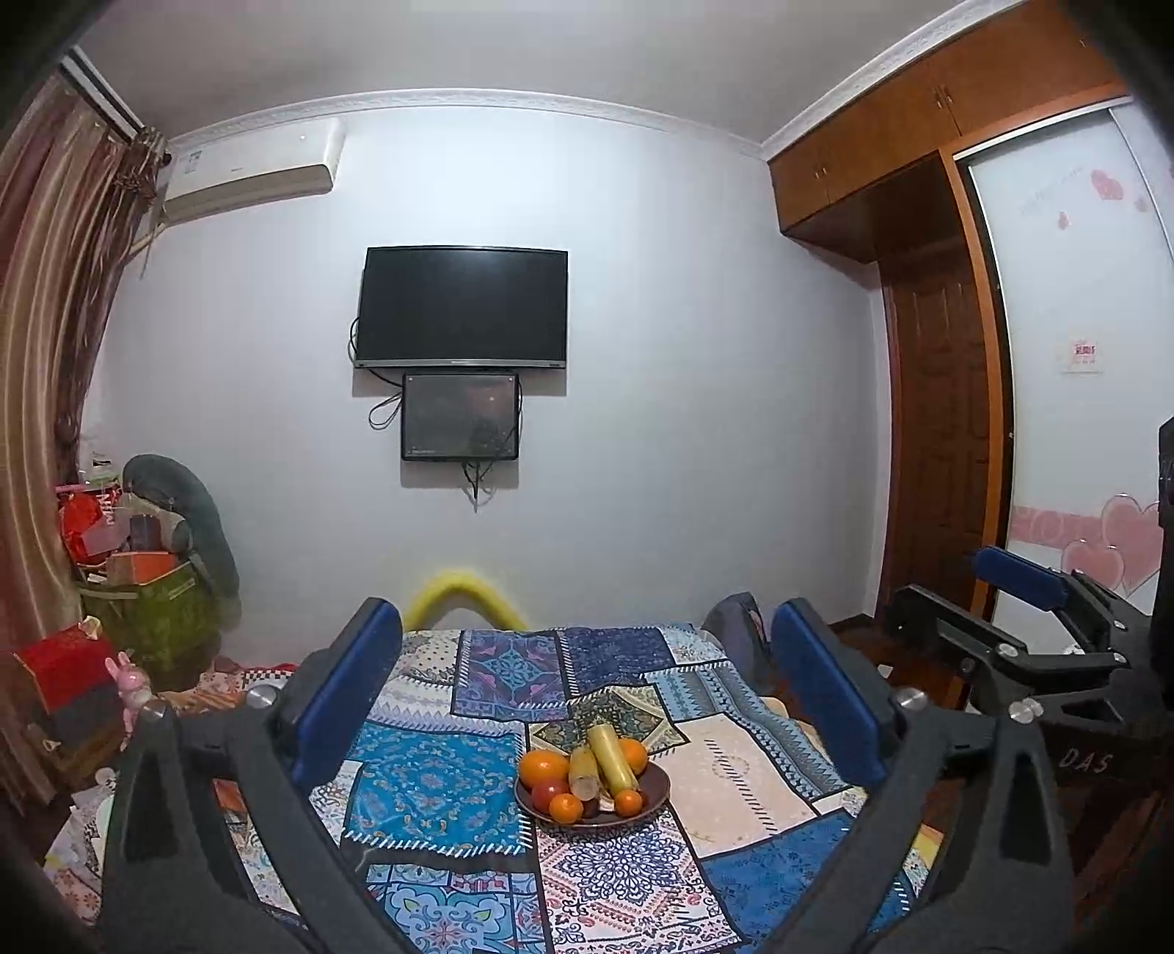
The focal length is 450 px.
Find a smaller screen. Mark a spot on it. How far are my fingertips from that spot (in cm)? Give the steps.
Where the fingertips would meet: pixel (588, 591), depth ≈ 13.1 cm
Smaller screen: pixel (461, 417), depth ≈ 141.9 cm
Forward = object depth - fingertip depth = 141.9 - 13.1 = 128.8 cm
Right of the fingertips ≈ -41.4 cm
Down from the fingertips ≈ -21.7 cm
Straight-line distance = sqrt(forward^2 + right^2 + down^2) = sqrt(128.8^2 + (-41.4)^2 + (-21.7)^2) = 137.0 cm
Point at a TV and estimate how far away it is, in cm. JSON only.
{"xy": [463, 307], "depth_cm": 139.9}
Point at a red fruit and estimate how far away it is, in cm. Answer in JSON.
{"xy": [549, 793], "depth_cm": 41.7}
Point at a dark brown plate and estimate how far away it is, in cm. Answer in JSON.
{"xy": [655, 802], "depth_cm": 42.3}
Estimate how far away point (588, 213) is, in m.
1.56
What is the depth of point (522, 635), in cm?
89.2
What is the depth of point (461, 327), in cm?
140.3
